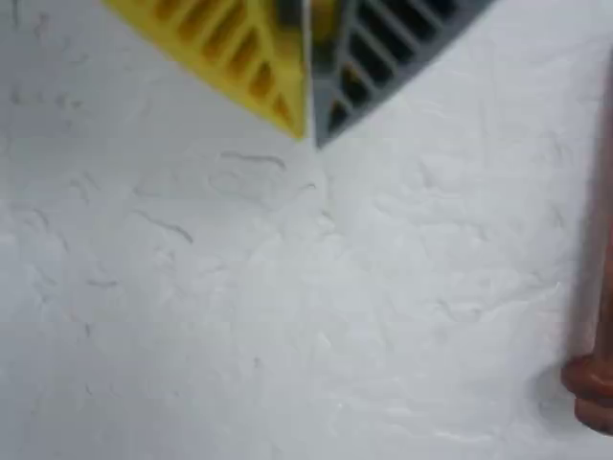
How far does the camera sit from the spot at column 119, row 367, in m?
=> 0.155
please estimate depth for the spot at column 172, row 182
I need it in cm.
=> 14.5
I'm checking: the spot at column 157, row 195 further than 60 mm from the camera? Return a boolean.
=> True
